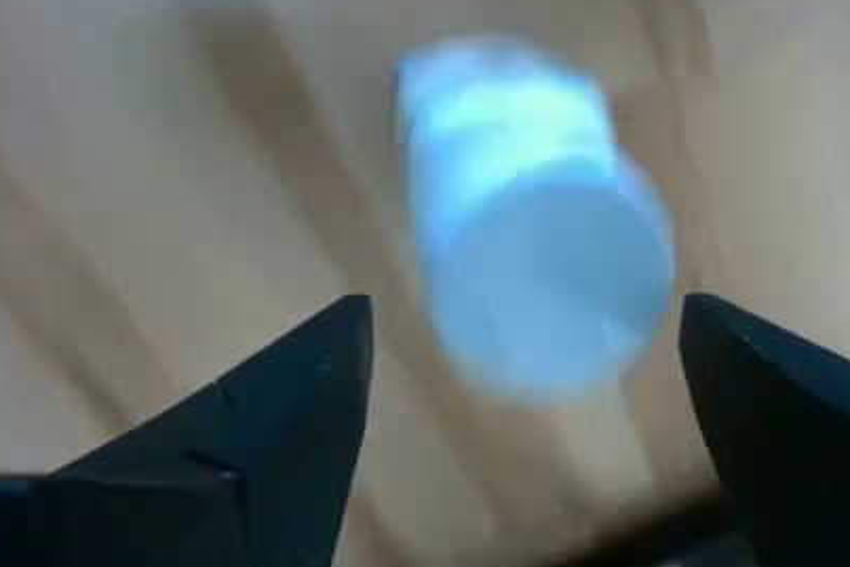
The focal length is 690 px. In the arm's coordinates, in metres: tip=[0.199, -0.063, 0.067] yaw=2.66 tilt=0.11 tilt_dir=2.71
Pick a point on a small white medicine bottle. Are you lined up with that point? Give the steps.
Small white medicine bottle: pixel (536, 251)
Going straight down, the gripper lands at: (550, 337)
Offset right in the picture ≈ -0.005 m
Offset up in the picture ≈ 0.020 m
Picture right, in the arm's axes = (cos(yaw), sin(yaw)) = (cos(2.66), sin(2.66)) = (-0.886, 0.463)
Picture up, in the arm's axes = (-sin(yaw), cos(yaw)) = (-0.463, -0.886)
Move = offset right × picture right + offset up × picture up = -0.005 × (-0.886, 0.463) + 0.020 × (-0.463, -0.886) = (-0.005, -0.020) m
New position = tip + move = (0.199, -0.063) + (-0.005, -0.020) = (0.194, -0.083) m
Distance to move = √((-0.005)² + (-0.020)²) = 0.021 m
Lined up (within 0.02 m)? 0.021 ≥ 0.02, so no
